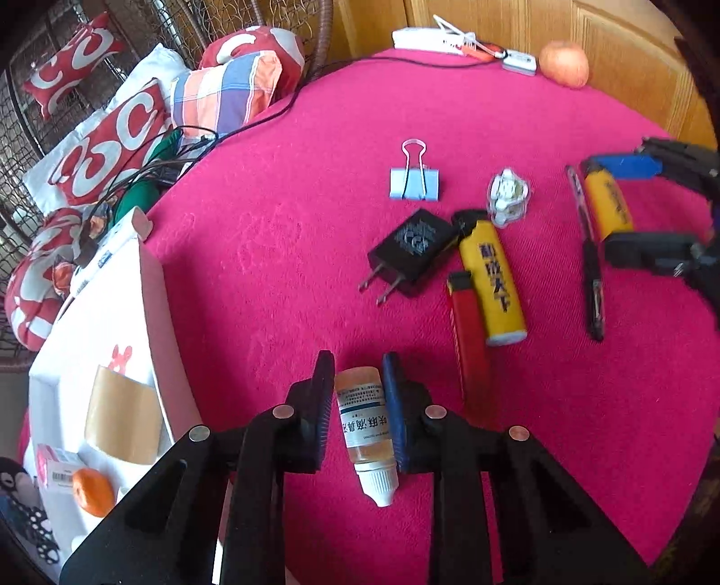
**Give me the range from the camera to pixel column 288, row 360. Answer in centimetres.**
Pixel column 288, row 360 sits about 13.7 centimetres away.

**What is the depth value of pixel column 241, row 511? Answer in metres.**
Pixel column 241, row 511 sits about 0.042 metres away.

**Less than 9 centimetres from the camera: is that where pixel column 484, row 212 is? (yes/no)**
No

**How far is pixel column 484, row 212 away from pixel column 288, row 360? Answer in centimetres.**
It's about 13.5 centimetres.

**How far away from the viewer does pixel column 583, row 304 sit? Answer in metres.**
That's 0.115 metres.

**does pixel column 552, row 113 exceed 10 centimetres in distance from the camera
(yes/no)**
Yes

